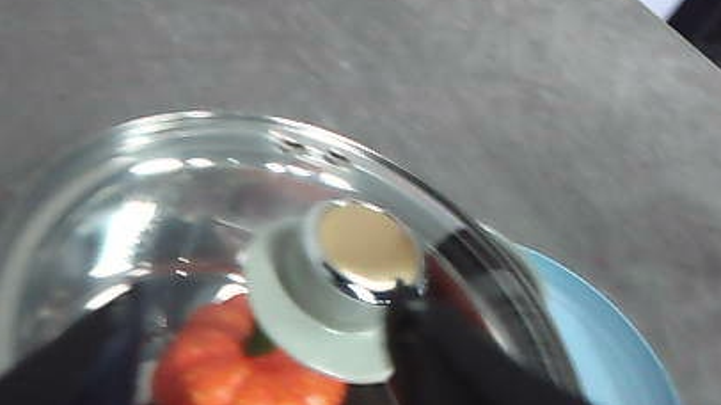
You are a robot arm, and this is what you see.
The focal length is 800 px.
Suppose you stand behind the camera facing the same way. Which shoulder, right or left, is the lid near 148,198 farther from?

Right

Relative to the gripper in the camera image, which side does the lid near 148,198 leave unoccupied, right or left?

Right

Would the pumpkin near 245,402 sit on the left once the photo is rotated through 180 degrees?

No

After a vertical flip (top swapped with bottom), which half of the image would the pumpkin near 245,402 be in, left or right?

Left

